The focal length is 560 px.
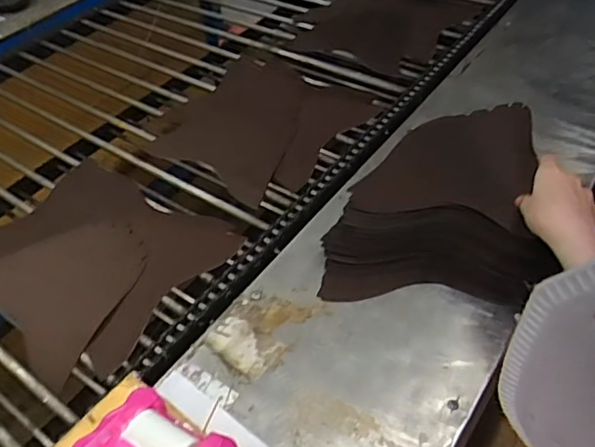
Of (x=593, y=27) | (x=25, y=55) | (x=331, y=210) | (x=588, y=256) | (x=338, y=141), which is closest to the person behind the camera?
(x=588, y=256)

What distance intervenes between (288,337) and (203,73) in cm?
63.8

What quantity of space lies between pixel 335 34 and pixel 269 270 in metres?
0.673

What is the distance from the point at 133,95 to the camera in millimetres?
1056

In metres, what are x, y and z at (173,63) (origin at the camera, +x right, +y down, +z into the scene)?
(-0.251, -0.325, 1.131)

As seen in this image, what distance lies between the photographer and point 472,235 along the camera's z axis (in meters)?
0.641

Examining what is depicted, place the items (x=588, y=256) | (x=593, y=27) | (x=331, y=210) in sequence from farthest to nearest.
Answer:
(x=593, y=27) > (x=331, y=210) > (x=588, y=256)

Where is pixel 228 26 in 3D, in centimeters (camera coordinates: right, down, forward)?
(-15.4, -43.9, 124.1)

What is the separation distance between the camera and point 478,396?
0.572m

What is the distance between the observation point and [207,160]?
0.919 m

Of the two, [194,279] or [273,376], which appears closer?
[273,376]

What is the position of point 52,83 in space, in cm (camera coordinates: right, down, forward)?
(-48.0, -27.3, 109.0)

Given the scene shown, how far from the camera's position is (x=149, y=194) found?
849mm

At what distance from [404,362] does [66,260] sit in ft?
1.547

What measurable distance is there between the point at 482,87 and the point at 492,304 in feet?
1.497

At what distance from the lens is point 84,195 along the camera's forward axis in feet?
2.753

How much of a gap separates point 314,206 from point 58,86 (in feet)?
2.004

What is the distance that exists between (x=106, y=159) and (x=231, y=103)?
24.8cm

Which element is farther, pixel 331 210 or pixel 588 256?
pixel 331 210

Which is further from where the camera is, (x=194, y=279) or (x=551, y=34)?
(x=551, y=34)

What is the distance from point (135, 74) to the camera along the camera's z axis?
43.17 inches

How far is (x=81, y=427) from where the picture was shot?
47.9cm

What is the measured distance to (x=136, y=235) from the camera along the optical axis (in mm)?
775
